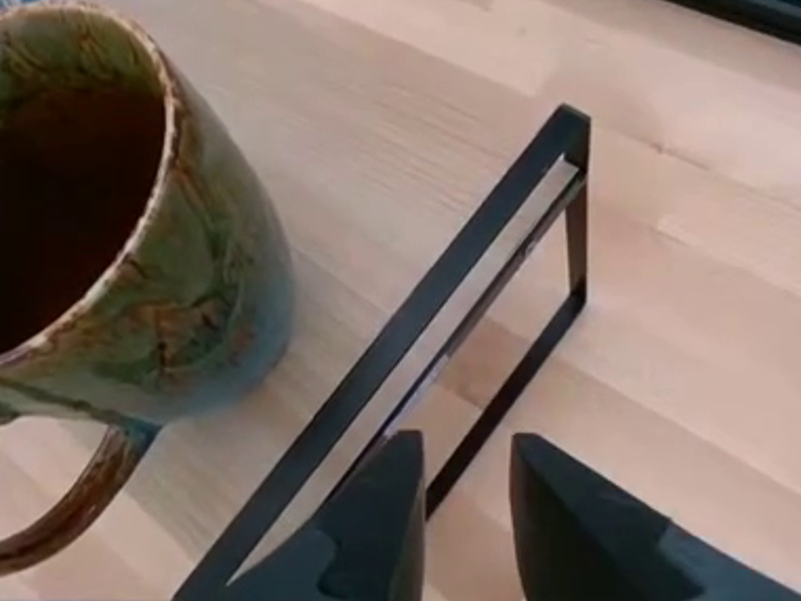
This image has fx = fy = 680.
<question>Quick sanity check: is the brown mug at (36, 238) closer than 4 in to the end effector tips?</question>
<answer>No.</answer>
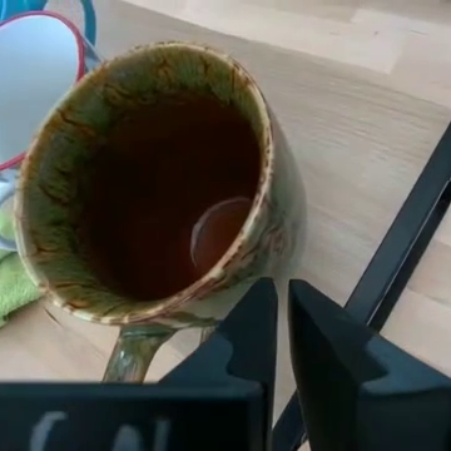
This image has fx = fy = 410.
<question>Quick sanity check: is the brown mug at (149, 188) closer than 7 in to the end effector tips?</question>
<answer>Yes.</answer>
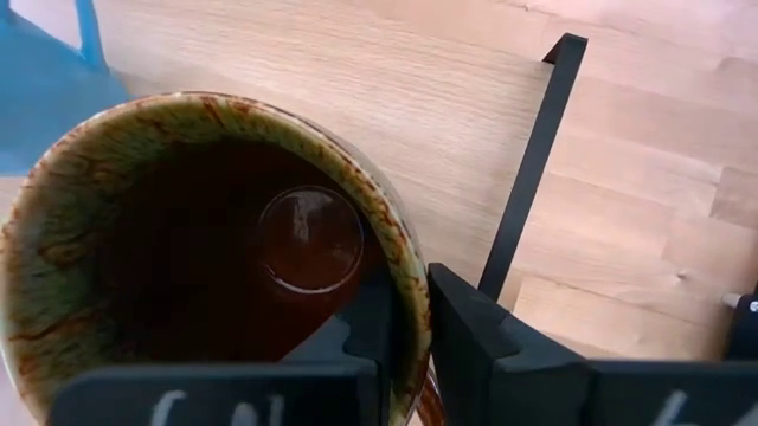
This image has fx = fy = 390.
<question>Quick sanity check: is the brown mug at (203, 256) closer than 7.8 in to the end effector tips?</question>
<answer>Yes.</answer>
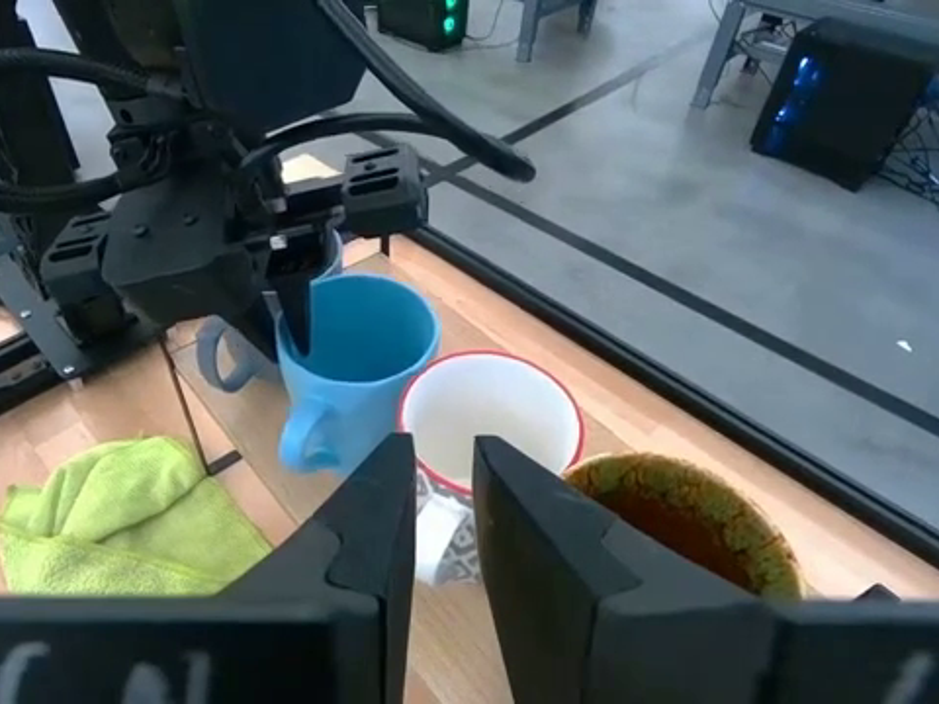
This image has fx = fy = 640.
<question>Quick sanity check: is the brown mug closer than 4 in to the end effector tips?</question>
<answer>No.</answer>
